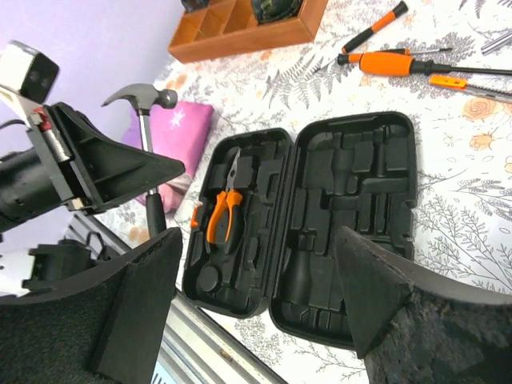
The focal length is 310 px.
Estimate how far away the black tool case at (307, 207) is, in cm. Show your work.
Real span ~ 25.3 cm
Opposite edges: (287, 332), (322, 121)
Span in the image = sqrt((322 - 287)**2 + (332 - 121)**2) = 214 px
Distance = focal length * real span / span in the image = 310 * 25.3 / 214 = 36.6 cm
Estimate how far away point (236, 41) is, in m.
0.562
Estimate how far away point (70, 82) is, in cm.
67.8
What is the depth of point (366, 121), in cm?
36.6
